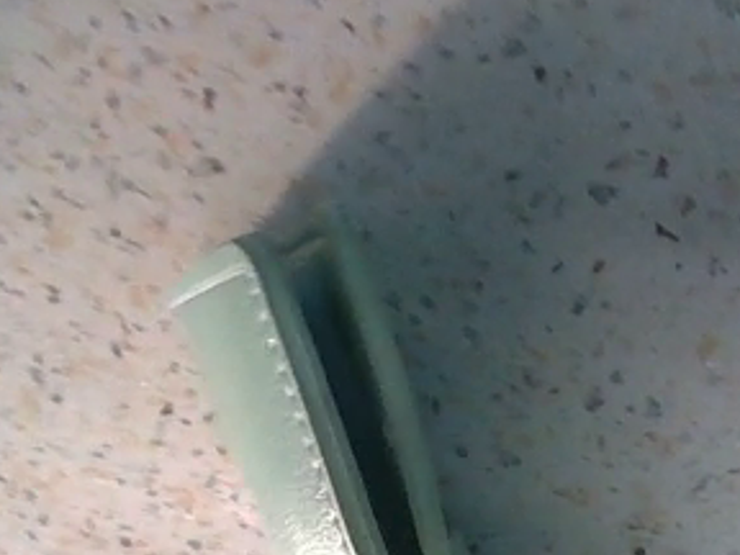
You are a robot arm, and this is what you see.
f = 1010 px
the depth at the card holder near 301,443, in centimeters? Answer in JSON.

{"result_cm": 16.9}

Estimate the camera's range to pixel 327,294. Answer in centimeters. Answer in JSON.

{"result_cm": 17.8}

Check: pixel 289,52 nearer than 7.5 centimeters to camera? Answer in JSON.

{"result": false}

